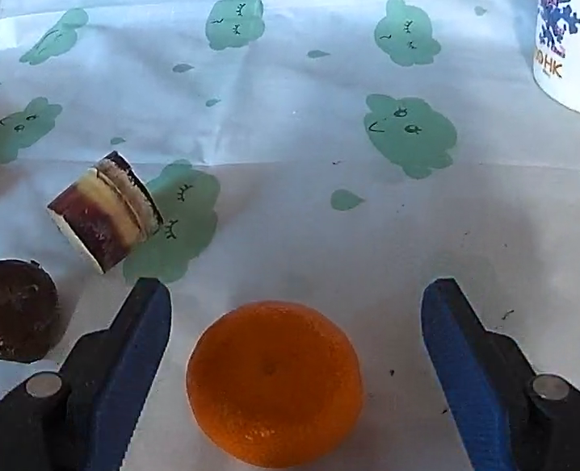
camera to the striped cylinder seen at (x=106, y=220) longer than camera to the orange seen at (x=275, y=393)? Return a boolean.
True
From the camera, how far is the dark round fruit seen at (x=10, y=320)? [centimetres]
14.9 cm
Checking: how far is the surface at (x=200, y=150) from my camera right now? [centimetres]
23.5 cm
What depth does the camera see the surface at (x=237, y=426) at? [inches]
4.7 in
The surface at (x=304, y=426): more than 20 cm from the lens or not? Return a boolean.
False
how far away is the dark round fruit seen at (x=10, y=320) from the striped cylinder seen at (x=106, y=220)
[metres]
0.051 m
